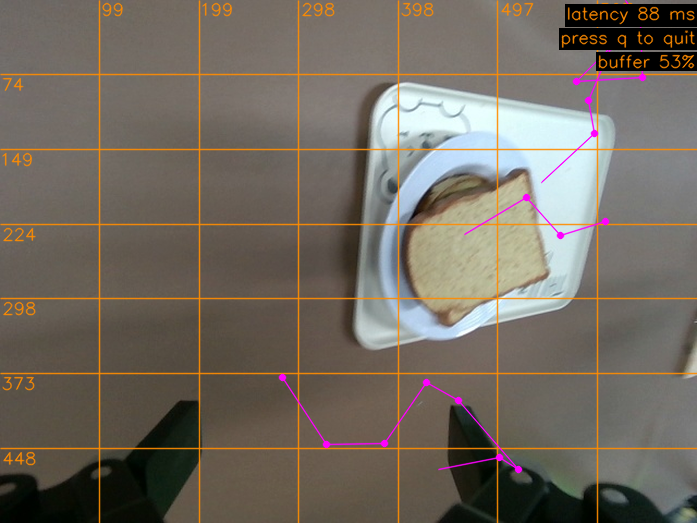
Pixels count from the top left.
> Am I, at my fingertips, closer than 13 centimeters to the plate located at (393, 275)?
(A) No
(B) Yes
A
